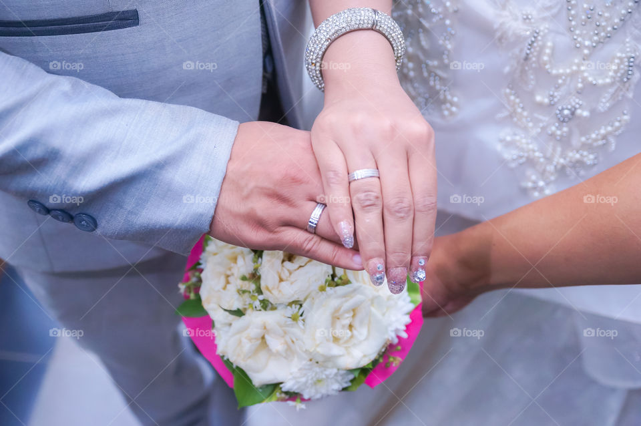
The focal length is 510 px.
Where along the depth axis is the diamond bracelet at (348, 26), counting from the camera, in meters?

Around 0.403 m

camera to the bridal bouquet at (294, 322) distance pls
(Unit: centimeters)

Around 35.3 cm

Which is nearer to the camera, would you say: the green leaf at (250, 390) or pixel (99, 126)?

Pixel (99, 126)

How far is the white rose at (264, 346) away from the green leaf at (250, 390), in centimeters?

Around 3.7 cm

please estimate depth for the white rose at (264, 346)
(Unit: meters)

Around 0.363 m

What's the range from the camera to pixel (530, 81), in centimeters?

Around 46.1 cm

